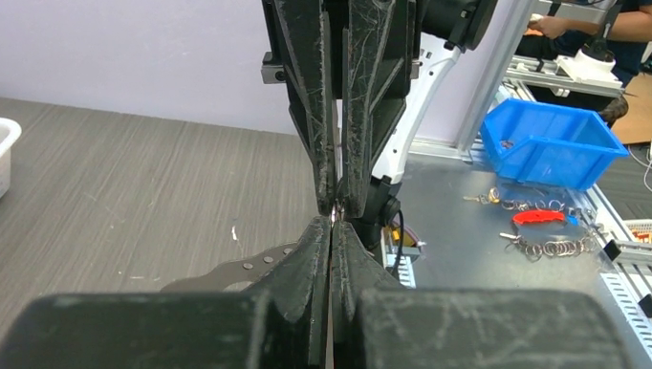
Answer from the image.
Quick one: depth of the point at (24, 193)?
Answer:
Roughly 26 in from the viewpoint.
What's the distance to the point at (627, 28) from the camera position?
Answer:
Somewhere near 47 in.
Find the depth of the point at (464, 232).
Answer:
28 in, roughly.
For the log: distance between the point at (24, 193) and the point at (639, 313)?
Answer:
It's about 39 in.
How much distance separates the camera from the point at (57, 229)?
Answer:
Roughly 24 in from the viewpoint.
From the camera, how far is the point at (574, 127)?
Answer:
The point at (574, 127) sits about 36 in away.
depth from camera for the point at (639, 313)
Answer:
Roughly 25 in.
